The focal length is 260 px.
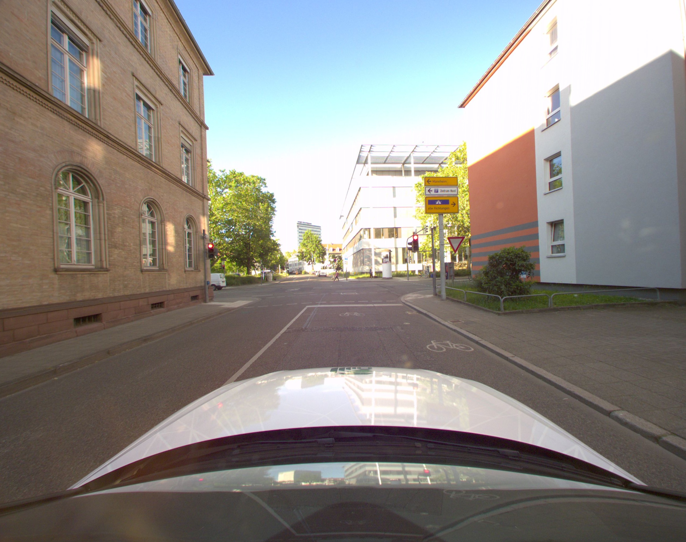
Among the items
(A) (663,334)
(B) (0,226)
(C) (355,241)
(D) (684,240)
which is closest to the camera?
(A) (663,334)

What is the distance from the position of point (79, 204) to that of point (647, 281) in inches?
682

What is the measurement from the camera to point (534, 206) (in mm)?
12000

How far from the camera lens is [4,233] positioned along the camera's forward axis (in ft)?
17.6

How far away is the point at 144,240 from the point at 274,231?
116ft

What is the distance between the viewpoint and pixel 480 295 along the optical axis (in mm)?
9896

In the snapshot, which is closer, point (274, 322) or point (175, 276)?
point (274, 322)

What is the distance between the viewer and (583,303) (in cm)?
766

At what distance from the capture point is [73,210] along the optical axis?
281 inches

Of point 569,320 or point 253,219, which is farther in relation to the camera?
point 253,219

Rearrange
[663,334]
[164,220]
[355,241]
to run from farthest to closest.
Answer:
[355,241] > [164,220] > [663,334]

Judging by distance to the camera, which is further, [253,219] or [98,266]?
[253,219]

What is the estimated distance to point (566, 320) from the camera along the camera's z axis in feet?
20.9

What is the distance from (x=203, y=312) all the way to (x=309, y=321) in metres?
5.42

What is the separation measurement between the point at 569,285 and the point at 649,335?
22.4ft

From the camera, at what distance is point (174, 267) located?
1160 centimetres

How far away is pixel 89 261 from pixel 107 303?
4.37 feet

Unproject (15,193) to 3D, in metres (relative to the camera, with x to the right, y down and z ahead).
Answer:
(-7.25, -1.64, 5.60)

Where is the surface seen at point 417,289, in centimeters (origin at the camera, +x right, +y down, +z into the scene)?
(493, 142, 1807)

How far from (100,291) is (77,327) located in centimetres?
124

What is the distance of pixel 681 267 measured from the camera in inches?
284

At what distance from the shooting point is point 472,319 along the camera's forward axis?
7316mm

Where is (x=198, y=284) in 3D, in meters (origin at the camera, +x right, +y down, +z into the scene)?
(-7.98, 0.77, 13.67)
